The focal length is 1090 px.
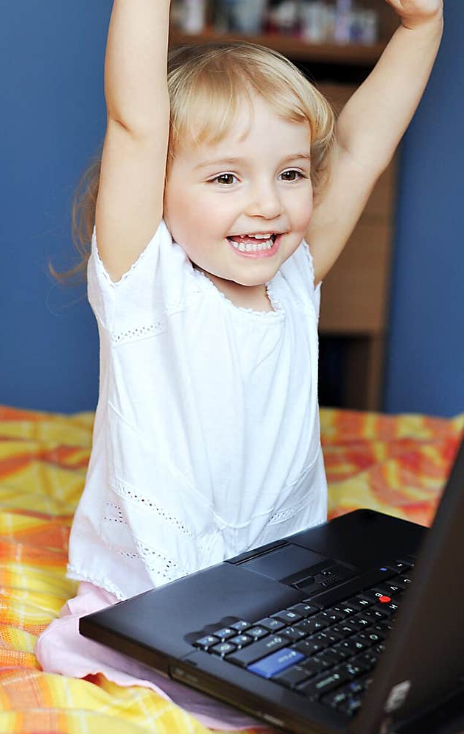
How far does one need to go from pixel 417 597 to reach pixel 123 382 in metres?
0.50

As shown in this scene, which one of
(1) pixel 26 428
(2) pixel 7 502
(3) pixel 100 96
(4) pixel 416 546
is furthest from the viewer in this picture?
(3) pixel 100 96

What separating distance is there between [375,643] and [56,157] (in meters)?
1.52

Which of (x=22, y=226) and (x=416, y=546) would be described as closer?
(x=416, y=546)

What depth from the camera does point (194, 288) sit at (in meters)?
1.07

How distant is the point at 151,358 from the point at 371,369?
59.1 inches

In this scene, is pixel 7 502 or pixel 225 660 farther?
pixel 7 502

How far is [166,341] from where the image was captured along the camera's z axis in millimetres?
1060

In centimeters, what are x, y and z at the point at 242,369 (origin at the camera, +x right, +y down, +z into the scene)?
(1, 0, 109)

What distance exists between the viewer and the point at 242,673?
774 mm

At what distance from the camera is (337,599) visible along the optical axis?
2.93 feet

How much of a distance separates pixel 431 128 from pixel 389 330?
468 millimetres

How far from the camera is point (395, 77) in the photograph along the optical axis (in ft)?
4.05

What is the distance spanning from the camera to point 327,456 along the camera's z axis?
177 centimetres

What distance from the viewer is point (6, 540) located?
132 cm

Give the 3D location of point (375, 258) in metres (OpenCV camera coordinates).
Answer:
(0.32, -0.24, 2.42)

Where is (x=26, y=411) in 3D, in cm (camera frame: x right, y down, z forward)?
(-36, 8, 190)

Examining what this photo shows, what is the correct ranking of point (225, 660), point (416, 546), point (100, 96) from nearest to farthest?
point (225, 660) → point (416, 546) → point (100, 96)

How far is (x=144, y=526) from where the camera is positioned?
103cm

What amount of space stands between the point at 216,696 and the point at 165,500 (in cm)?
29

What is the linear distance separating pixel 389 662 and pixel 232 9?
6.66ft

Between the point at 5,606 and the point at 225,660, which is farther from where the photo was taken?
the point at 5,606

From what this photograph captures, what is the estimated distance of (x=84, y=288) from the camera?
226 cm
